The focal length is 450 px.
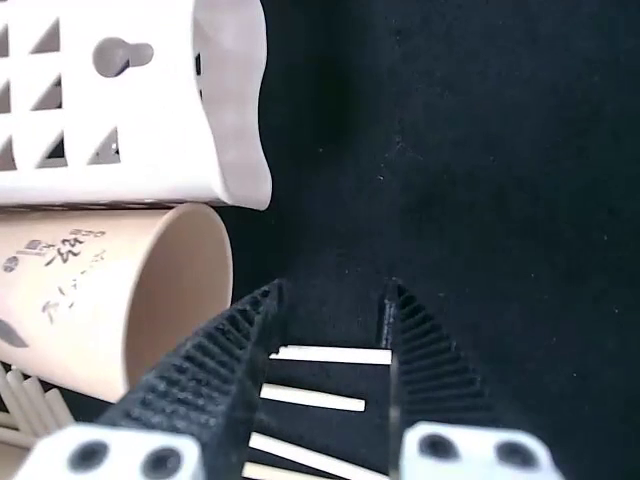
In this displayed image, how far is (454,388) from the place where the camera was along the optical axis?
94 mm

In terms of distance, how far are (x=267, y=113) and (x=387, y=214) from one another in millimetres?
64

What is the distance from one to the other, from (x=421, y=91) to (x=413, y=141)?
0.77 inches

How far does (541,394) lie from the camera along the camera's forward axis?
0.596 ft

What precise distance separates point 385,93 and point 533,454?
14.0 centimetres

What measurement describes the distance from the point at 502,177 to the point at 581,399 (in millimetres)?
93

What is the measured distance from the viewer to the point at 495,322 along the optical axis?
182 mm

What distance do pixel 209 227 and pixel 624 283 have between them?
15.9 cm

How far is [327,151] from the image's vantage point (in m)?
0.185

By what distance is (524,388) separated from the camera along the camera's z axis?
0.182 m

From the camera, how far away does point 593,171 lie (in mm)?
174

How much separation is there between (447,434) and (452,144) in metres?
0.126

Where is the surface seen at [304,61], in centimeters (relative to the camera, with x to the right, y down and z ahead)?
(-0.4, -7.0, 18.4)

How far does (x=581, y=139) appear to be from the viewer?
0.570 feet

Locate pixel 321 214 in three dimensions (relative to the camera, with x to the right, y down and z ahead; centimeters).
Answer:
(0.3, -0.8, 18.7)

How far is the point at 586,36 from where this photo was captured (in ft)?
0.562

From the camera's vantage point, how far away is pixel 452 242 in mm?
182

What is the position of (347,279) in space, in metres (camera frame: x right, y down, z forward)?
(0.014, 0.019, 0.187)

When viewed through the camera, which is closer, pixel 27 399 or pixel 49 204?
pixel 49 204
